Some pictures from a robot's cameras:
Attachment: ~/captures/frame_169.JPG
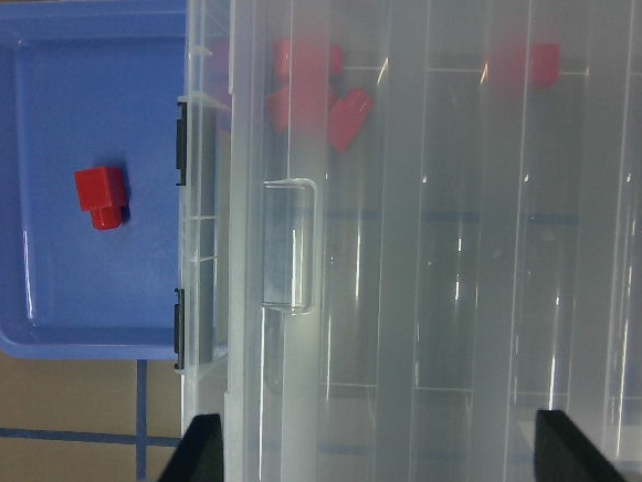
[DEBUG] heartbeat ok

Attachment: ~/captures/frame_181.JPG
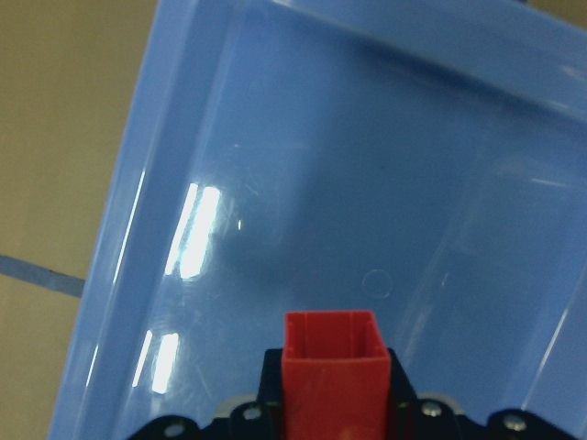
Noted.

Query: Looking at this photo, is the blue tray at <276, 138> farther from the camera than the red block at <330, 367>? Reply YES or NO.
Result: YES
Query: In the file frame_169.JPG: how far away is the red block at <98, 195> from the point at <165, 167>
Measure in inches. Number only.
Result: 2.6
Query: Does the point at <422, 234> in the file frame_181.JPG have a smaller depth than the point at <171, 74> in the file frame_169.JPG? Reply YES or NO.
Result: YES
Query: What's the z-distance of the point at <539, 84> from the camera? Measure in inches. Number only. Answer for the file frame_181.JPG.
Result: 7.9
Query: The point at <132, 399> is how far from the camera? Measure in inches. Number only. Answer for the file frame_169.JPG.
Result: 20.5
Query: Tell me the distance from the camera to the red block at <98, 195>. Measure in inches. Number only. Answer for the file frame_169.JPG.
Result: 18.6
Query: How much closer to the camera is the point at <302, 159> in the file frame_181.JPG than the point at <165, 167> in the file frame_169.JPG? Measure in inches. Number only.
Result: 11.5
